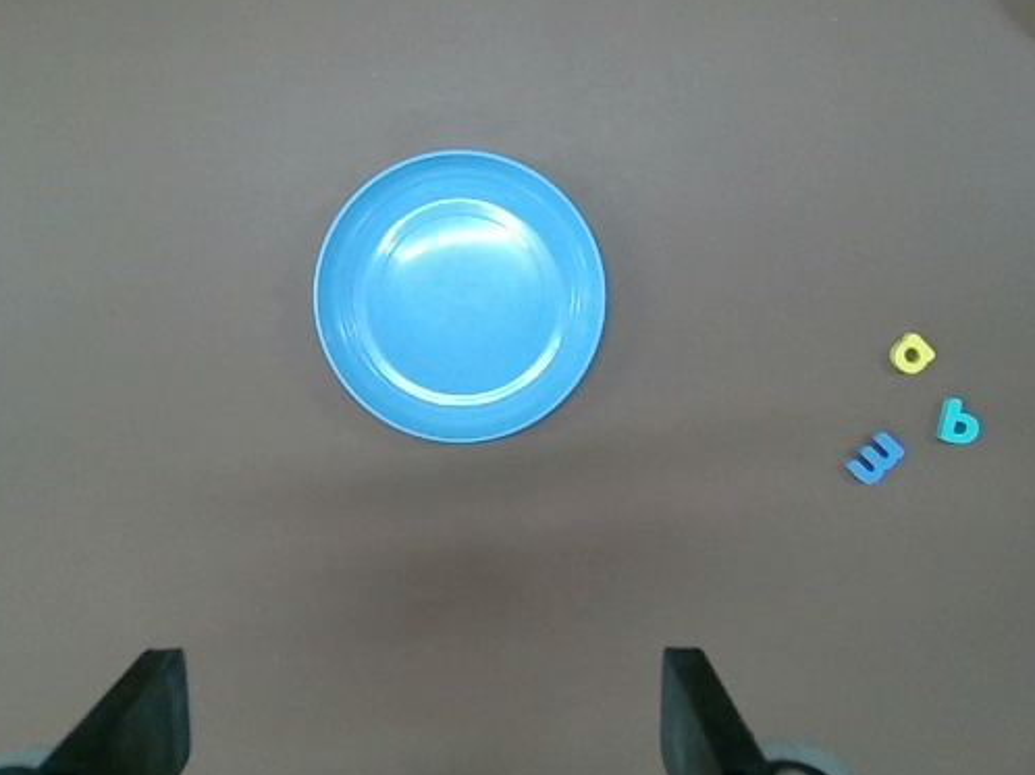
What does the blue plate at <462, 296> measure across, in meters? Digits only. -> 0.198
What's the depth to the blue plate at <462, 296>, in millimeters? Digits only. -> 561
